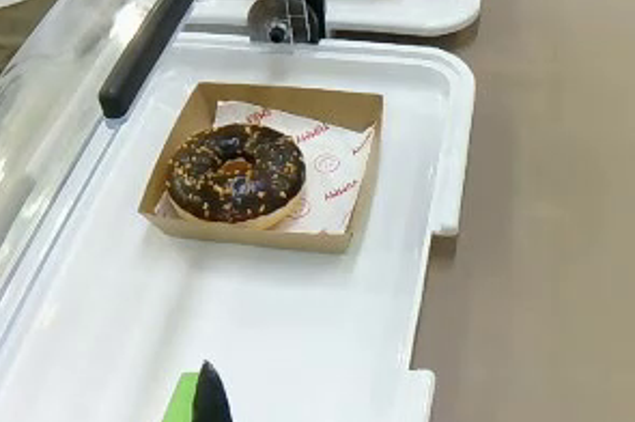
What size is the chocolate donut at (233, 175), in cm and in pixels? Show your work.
Actual size ≈ 9.1 cm
Edge pixels: (168, 176), (304, 176)
Apparent size = 304 - 168 = 136 px
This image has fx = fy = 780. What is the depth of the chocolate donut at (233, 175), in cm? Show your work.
Depth = focal length * actual size / apparent size = 780 * 9.1 / 136 = 52.2 cm
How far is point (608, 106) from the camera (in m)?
0.588
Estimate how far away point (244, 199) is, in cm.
49.5
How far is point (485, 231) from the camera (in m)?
0.506
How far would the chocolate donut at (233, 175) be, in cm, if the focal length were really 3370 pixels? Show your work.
Depth = focal length * actual size / apparent size = 3370 * 9.1 / 136 = 225.5 cm
